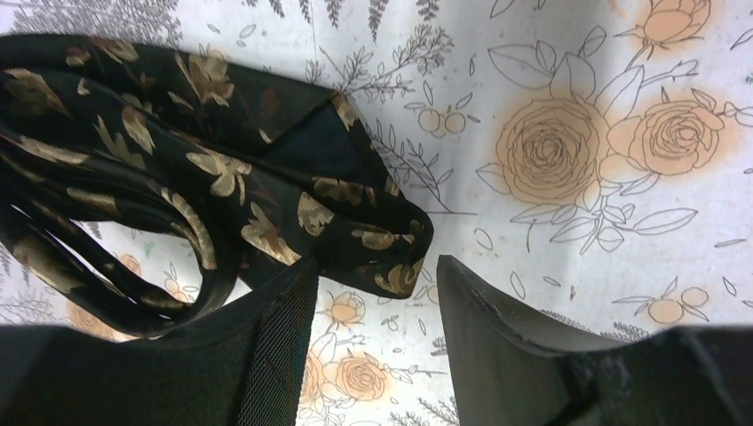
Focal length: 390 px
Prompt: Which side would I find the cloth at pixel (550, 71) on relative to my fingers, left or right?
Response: right

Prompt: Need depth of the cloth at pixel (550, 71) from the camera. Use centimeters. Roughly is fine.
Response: 14

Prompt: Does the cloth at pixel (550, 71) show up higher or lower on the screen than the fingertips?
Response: higher

